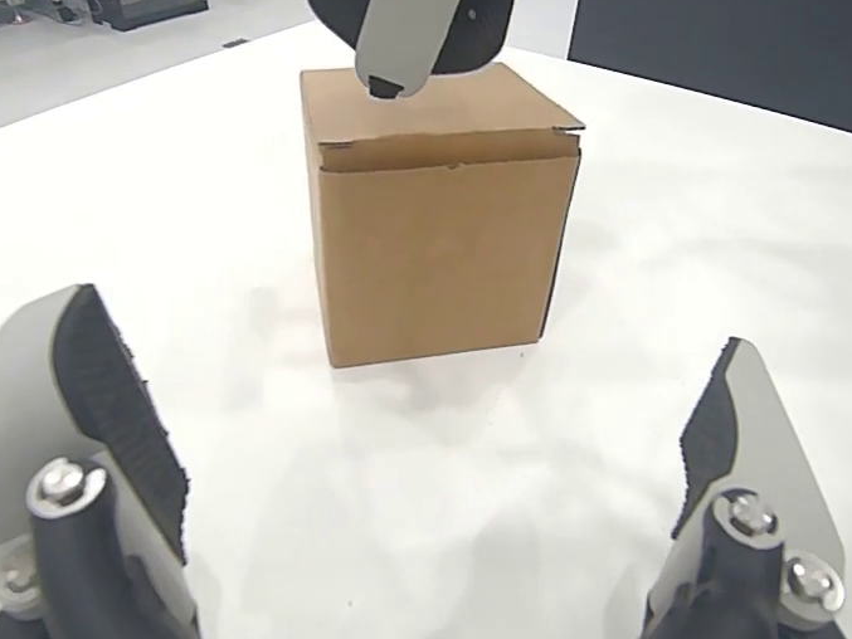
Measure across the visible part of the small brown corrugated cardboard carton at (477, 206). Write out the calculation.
True span ≈ 8.3 cm
Opposite edges: (313, 220), (569, 199)
Span in pixels = sqrt((569 - 313)^2 + (220 - 199)^2) = 257 px
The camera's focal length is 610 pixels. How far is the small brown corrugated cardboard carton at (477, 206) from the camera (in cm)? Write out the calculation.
Depth = focal length * true span / span in pixels = 610 * 8.3 / 257 = 19.7 cm
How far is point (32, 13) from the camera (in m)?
2.861
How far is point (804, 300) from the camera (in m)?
0.264
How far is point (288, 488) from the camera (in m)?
0.186
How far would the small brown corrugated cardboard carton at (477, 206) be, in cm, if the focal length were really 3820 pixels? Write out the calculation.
Depth = focal length * true span / span in pixels = 3820 * 8.3 / 257 = 123.4 cm
